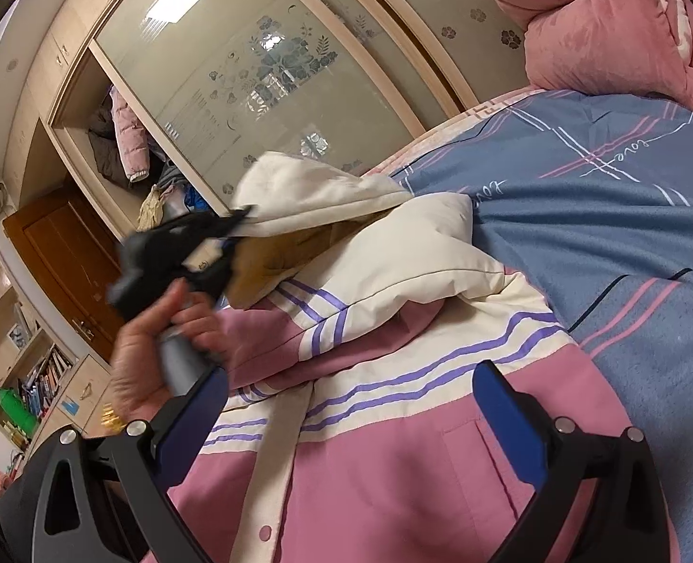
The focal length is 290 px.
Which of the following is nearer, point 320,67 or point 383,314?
point 383,314

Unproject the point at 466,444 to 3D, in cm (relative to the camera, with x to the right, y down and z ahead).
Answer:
(6.2, 8.5, 12.8)

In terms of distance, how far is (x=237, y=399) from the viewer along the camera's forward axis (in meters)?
0.307

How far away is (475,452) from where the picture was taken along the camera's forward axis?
12.1 cm

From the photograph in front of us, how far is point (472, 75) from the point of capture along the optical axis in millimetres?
717

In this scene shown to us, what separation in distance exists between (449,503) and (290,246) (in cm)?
28.8

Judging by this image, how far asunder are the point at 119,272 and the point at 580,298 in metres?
2.448

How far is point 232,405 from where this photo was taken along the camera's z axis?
1.022 feet

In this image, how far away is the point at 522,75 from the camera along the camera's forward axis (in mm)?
678

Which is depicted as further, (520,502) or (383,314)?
(383,314)

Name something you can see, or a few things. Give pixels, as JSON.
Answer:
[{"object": "hood", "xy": [309, 194]}, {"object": "glass-door wardrobe", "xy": [262, 80]}, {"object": "rolled pink quilt", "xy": [610, 37]}, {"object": "blue bedspread", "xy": [620, 218]}]

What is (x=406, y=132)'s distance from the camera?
86.3 cm

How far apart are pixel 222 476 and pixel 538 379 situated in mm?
278

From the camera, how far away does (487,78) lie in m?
0.714

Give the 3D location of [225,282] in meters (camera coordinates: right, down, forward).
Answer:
(-0.105, 0.001, 0.240)

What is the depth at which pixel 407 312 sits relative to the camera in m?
0.231

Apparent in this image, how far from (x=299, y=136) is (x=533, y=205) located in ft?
2.755

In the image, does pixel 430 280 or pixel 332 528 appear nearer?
pixel 332 528
